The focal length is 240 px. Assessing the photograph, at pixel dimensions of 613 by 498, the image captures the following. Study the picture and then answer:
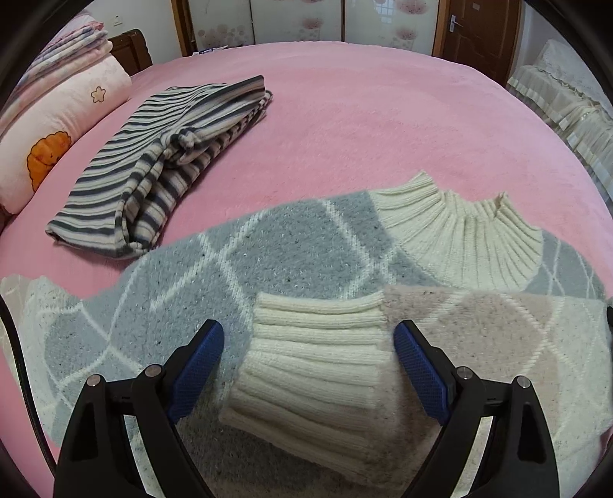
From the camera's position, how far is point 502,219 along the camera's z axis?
14.2 cm

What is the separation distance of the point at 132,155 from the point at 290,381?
9.37 inches

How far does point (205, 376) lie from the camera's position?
83mm

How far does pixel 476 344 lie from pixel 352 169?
6.22 inches

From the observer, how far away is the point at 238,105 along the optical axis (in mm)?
209

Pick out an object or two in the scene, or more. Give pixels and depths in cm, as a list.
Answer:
- cream sleeve cuff (318,345): 10.1 cm
- sweater (268,253): 12.6 cm

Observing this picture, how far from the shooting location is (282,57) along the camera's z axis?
1.711 ft

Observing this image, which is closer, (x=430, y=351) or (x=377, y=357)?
(x=430, y=351)

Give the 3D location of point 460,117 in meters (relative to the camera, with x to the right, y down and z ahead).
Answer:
(0.240, -0.220, 0.256)

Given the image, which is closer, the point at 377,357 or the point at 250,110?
the point at 377,357

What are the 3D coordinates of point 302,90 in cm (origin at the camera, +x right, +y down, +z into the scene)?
(-0.5, -26.9, 30.3)

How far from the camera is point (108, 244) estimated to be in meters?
0.128

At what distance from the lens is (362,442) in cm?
7.7

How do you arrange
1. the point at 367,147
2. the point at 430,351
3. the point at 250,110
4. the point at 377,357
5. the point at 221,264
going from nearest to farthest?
1. the point at 430,351
2. the point at 377,357
3. the point at 221,264
4. the point at 367,147
5. the point at 250,110

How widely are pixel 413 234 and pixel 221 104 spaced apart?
0.728 feet

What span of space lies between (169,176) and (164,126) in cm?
11.8

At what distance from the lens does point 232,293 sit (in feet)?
0.379

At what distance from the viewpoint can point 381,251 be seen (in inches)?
4.94
